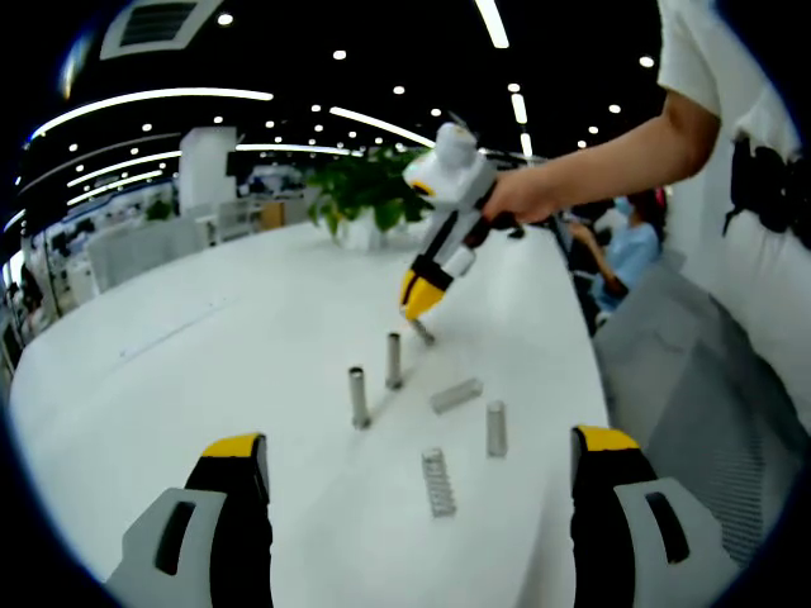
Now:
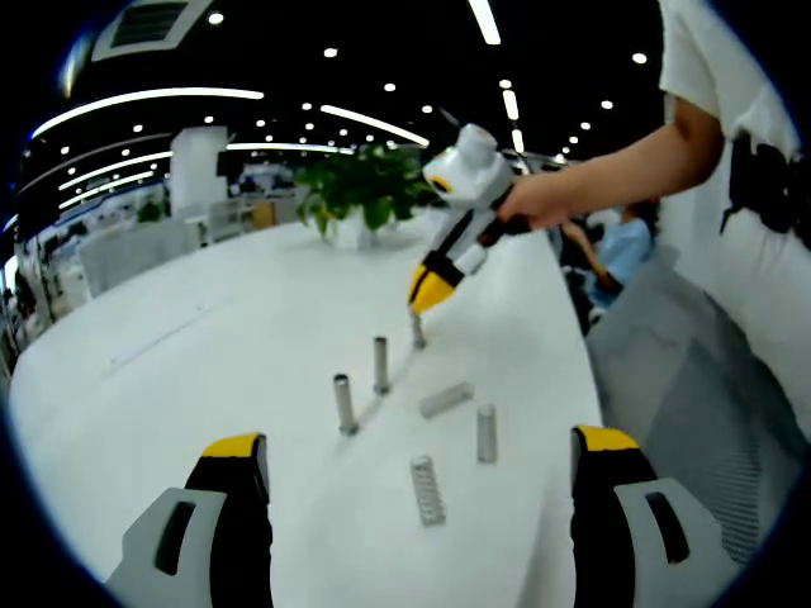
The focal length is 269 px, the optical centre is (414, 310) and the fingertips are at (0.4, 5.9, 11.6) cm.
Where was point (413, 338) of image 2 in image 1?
[422, 336]
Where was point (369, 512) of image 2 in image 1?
[380, 504]
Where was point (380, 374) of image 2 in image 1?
[394, 369]
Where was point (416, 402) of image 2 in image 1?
[427, 397]
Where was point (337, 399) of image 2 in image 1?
[352, 392]
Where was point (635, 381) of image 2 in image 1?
[641, 382]
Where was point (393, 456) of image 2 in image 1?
[404, 450]
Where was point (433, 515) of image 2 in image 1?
[444, 507]
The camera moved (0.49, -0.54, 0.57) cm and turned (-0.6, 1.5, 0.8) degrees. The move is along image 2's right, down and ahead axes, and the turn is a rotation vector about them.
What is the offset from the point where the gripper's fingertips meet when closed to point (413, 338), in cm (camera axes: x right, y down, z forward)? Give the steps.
Match in image 1: (422, 336)
Lens distortion: small
Without the rotation = (422, 336) rotated by (0.6, -1.5, -0.8) degrees = (415, 333)
Shift in y = 333 - 338 = -5 px, too small to triangulate
Depth by eye ≈ 30.8 cm
Right of the camera = (x - centre x) × depth / focal length = (413 - 414) × 30.8 / 269 = -0.1 cm
Down from the camera = (y - centre y) × depth / focal length = (338 - 310) × 30.8 / 269 = 3.2 cm
From the fingertips = (right, down, depth) - fingertips = (-0.1, 3.2, 30.8) - (0.4, 5.9, 11.6) = (-0.5, -2.7, 19.2) cm
Between the fingers? no
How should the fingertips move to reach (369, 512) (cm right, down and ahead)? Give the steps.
Match in image 1: (380, 504)
Lens distortion: too large to triangulate
Depth by eye ≈ 13.9 cm
Right of the camera ≈ -3.0 cm
Down from the camera ≈ 13.3 cm
From the fingertips = (right, down, depth) - fingertips = (-3.0, 13.3, 13.9) - (0.4, 5.9, 11.6) = (-3.4, 7.4, 2.3) cm
Between the fingers? no
